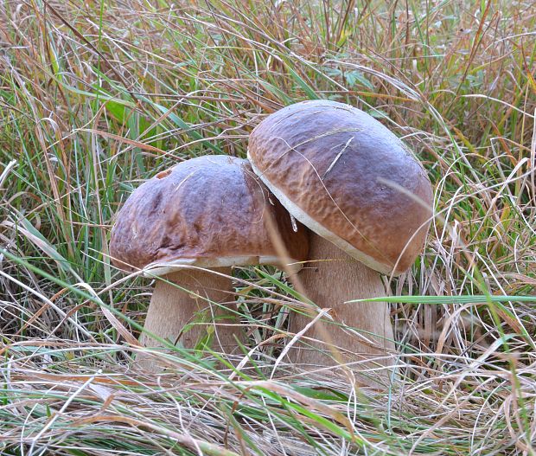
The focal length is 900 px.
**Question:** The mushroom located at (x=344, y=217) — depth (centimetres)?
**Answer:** I'd say 53.7 centimetres.

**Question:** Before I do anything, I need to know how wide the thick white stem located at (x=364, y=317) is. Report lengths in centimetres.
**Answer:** Looks like 6.6 centimetres.

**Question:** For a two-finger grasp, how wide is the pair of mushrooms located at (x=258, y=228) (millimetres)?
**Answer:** Around 202 millimetres, I'd say.

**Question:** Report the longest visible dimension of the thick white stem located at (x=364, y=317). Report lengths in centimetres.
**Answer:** Roughly 10.2 centimetres.

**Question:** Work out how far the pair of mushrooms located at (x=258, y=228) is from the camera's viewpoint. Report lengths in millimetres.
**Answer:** It's about 556 millimetres away.

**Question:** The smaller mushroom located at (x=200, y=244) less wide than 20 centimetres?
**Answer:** Yes

